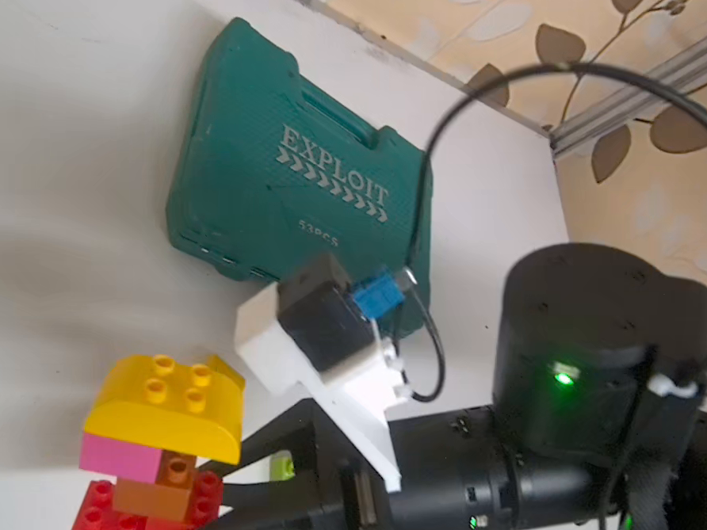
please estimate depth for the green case 42.6 centimetres
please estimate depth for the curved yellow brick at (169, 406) 23.3 centimetres
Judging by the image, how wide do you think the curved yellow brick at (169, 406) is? 3.7 centimetres
